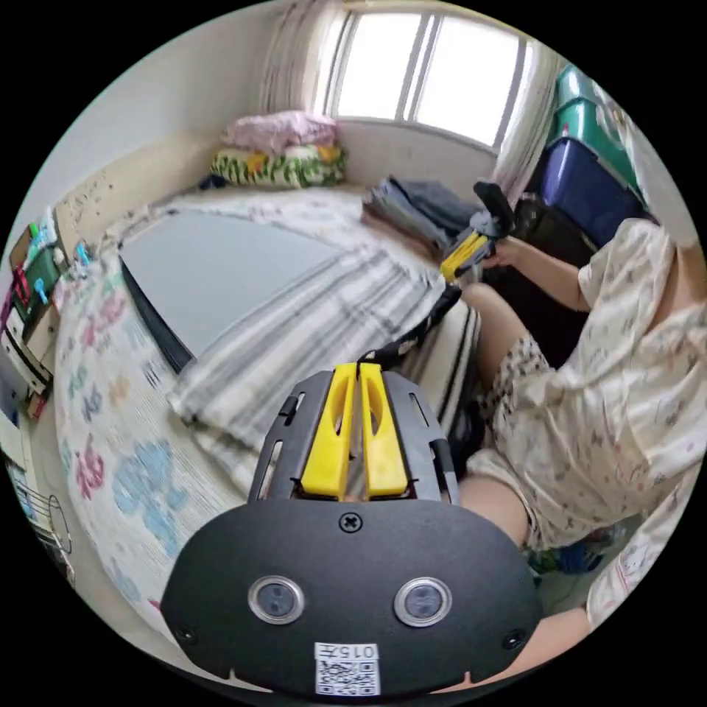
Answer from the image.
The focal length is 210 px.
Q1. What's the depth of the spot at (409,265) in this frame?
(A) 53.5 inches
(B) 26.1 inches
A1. (B)

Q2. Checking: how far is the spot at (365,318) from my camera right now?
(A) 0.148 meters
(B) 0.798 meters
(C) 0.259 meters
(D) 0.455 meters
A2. (D)

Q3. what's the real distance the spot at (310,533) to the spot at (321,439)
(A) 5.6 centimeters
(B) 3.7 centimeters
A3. (B)

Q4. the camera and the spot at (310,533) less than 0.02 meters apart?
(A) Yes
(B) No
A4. (B)

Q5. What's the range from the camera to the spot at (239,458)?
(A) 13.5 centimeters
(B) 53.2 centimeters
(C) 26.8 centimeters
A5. (C)

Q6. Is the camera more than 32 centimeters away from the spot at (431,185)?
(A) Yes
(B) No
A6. (A)

